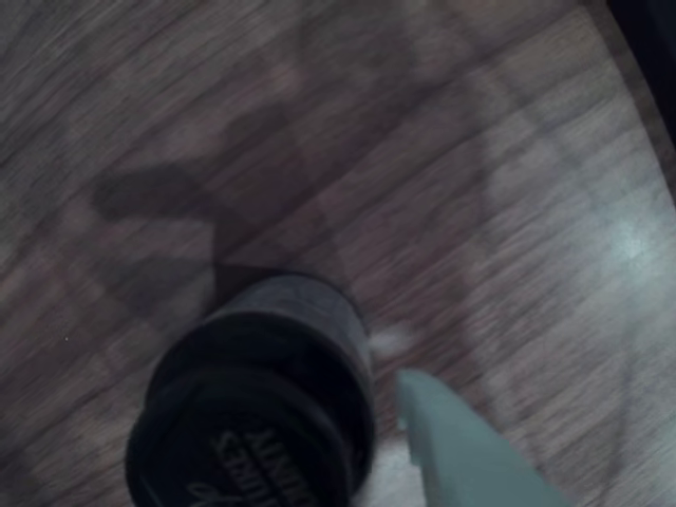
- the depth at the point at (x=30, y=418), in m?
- Maybe 0.169 meters.
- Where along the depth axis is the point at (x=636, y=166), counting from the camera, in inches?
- Its depth is about 6.2 inches.
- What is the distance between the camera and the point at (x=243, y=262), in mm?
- Close to 162 millimeters.
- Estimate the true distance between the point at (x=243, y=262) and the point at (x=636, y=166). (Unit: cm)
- approx 15.6 centimeters
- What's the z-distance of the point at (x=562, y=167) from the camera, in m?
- 0.158 meters or so.
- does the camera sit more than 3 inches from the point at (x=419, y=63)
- yes
